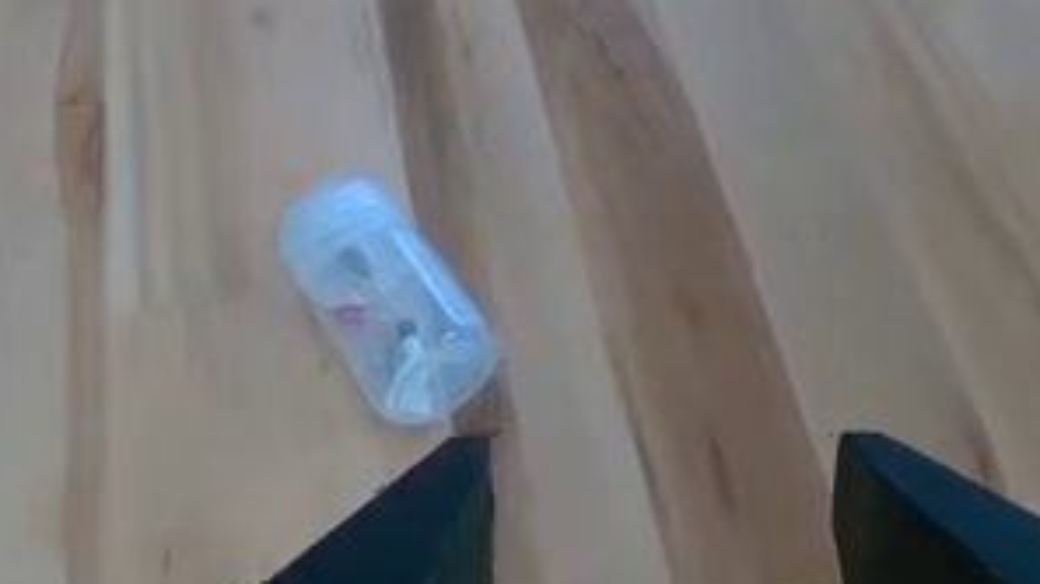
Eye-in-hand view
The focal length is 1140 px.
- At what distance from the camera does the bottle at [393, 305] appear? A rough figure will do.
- 12 inches
